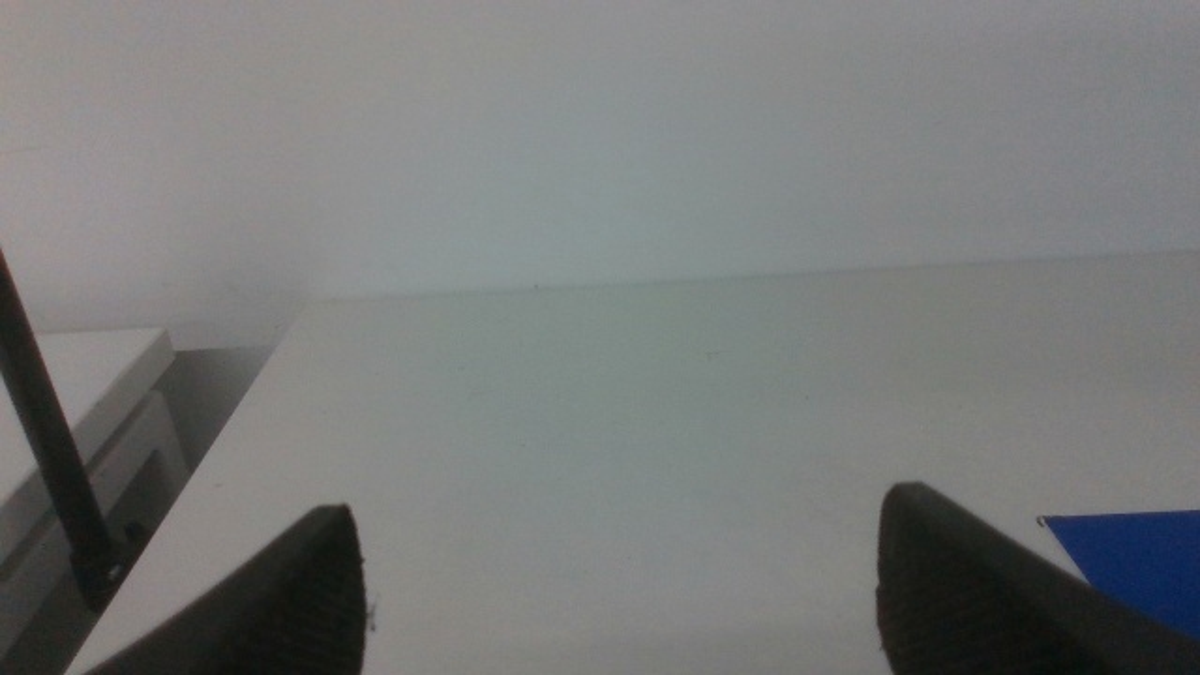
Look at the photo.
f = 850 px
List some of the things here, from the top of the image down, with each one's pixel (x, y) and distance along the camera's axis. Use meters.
- blue flat sheet: [1150, 563], 0.340 m
- black pole: [98, 565], 0.436 m

